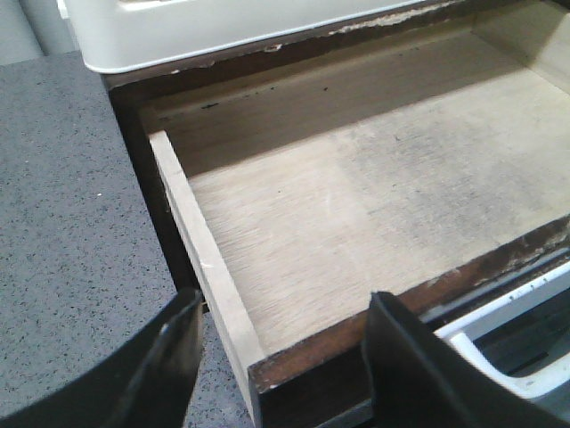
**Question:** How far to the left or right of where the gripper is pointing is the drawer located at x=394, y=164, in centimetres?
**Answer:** 7.6 centimetres to the right, roughly.

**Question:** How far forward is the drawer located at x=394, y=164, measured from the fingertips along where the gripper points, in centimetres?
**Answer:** Something like 18.6 centimetres.

